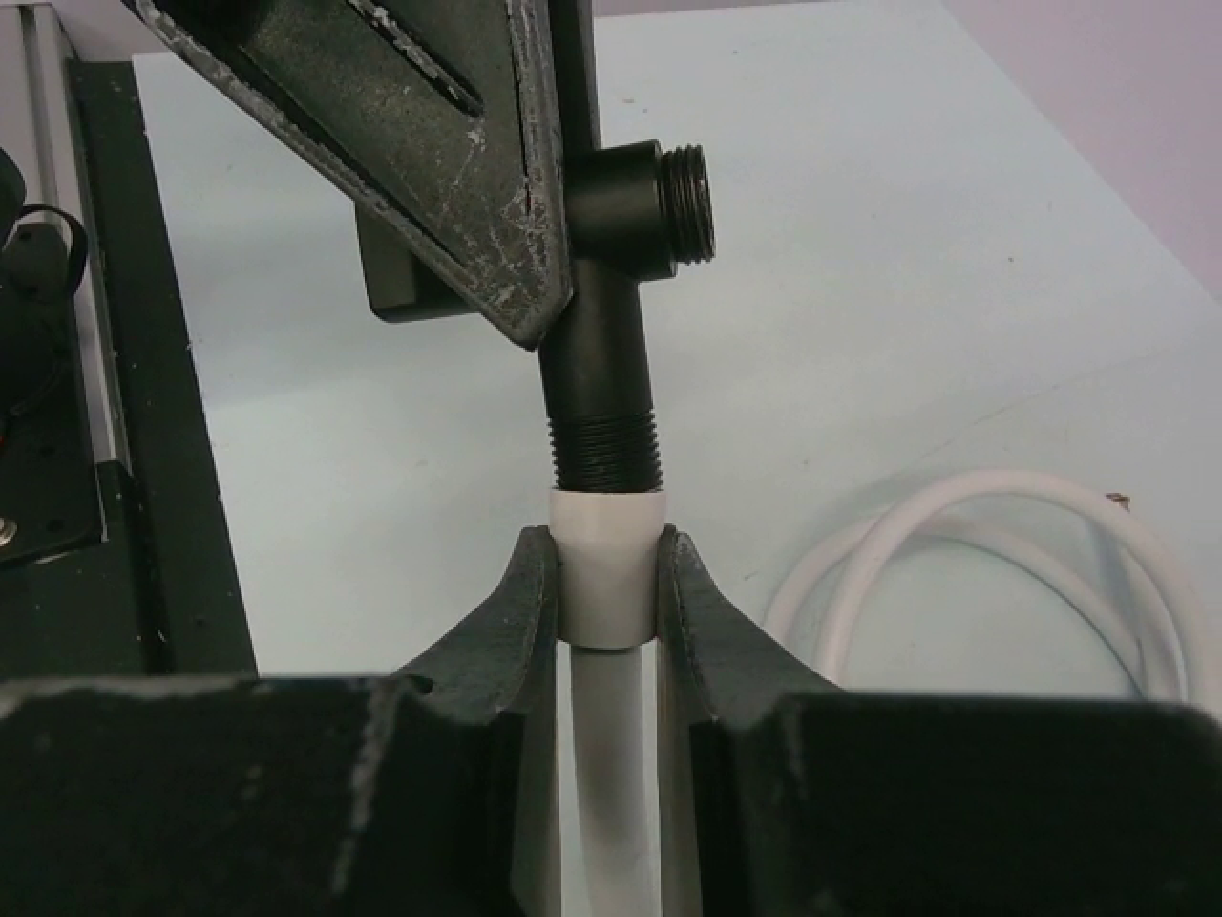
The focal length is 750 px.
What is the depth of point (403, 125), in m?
0.12
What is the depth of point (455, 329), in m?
0.43
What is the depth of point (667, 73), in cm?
58.5
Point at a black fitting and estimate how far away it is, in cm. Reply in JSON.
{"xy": [602, 409], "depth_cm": 12.9}
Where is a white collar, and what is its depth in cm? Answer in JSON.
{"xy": [608, 575], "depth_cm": 13.2}
